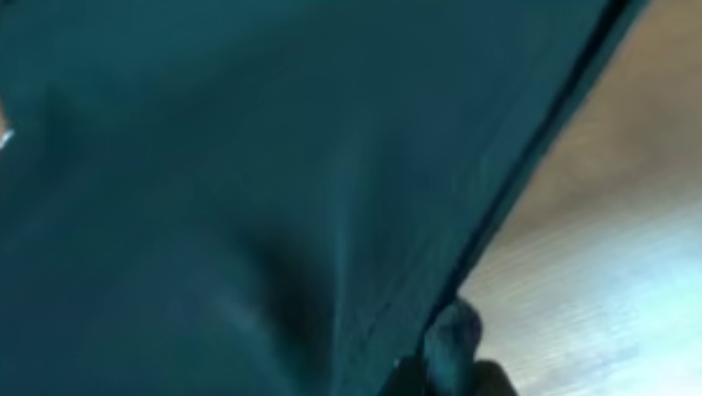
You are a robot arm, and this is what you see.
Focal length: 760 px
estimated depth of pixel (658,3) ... 37.1cm
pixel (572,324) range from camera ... 41.4cm
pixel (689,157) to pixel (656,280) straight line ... 6.7cm
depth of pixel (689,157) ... 37.0cm
